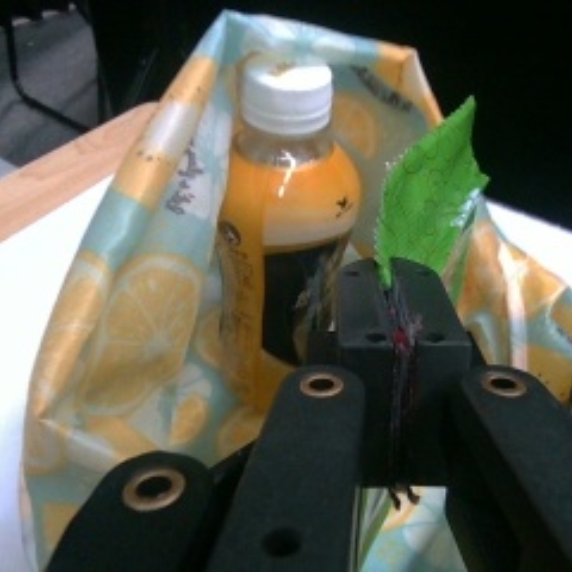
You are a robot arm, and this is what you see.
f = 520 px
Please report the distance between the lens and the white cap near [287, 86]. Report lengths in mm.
163 mm

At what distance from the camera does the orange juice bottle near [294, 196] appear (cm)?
18.0 cm

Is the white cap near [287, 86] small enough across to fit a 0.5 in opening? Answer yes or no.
No

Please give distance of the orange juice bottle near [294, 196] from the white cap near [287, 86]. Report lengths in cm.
3.6 cm

